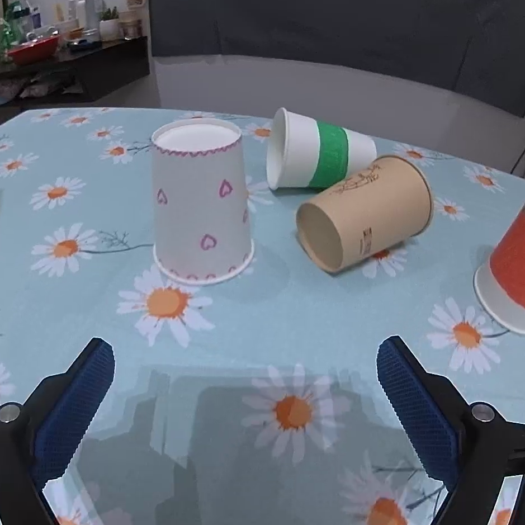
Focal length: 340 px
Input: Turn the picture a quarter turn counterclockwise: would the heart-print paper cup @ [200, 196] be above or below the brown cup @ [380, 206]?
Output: Below
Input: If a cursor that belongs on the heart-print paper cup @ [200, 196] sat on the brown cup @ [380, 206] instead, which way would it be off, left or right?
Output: Right
